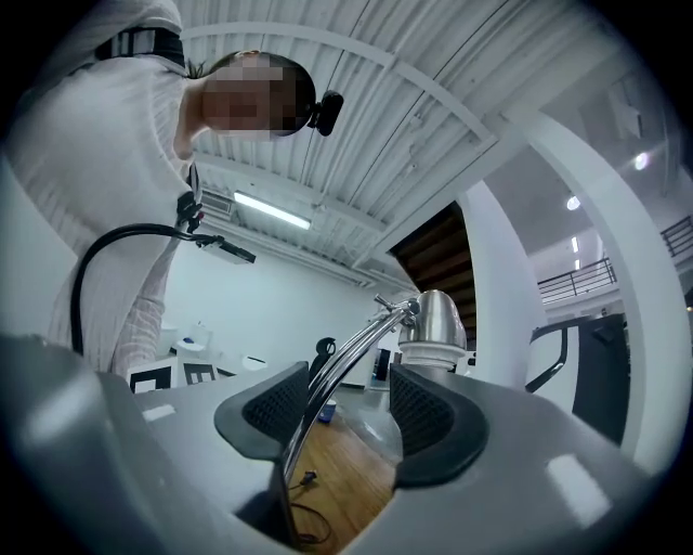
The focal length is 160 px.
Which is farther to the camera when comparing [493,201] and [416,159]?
[493,201]

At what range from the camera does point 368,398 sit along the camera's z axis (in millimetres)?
2199

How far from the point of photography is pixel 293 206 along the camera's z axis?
2.12 metres

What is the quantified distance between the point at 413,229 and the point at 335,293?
187.3cm

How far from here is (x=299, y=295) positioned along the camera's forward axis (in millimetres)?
2826

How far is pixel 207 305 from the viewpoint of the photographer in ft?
7.17

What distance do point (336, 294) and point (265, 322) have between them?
4.454ft

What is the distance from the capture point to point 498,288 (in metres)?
0.91

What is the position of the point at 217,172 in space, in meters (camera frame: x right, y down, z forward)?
(-1.818, -1.493, 1.665)

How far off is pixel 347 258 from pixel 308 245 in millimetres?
775

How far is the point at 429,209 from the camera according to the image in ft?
4.77

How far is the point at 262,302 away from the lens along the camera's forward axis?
255.2cm

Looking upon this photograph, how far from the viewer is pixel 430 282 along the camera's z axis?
220.0cm

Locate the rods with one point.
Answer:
(343,361)

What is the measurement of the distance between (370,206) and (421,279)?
1220 mm

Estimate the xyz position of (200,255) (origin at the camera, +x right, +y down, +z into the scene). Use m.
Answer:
(-2.584, -0.440, 2.285)

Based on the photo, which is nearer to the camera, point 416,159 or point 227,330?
point 416,159

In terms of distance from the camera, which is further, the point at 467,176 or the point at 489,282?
the point at 467,176
